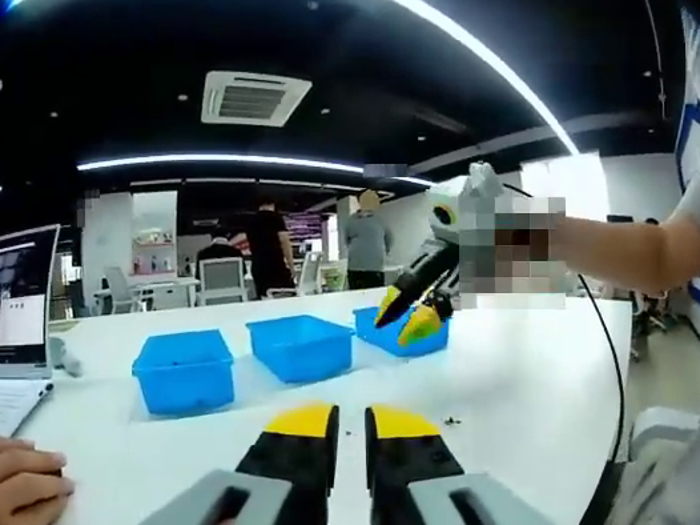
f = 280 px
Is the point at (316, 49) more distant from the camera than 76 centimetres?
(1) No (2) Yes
(2)
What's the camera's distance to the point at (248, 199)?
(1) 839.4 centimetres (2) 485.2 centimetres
(2)
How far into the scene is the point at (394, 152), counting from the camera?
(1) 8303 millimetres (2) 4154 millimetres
(2)
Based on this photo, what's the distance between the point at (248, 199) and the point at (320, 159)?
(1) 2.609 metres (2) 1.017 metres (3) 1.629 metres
(3)
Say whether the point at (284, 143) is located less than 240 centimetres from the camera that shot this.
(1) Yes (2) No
(2)
